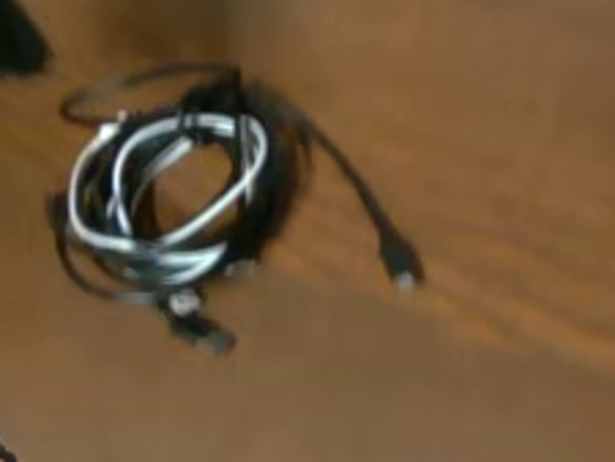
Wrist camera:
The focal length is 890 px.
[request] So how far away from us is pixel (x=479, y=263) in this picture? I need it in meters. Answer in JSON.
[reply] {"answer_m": 0.452}
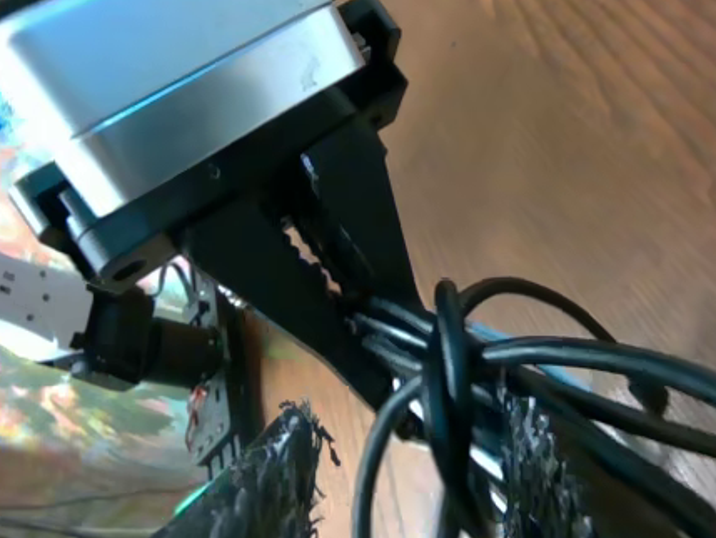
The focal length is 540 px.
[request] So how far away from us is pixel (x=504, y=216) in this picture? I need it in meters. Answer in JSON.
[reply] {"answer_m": 0.355}
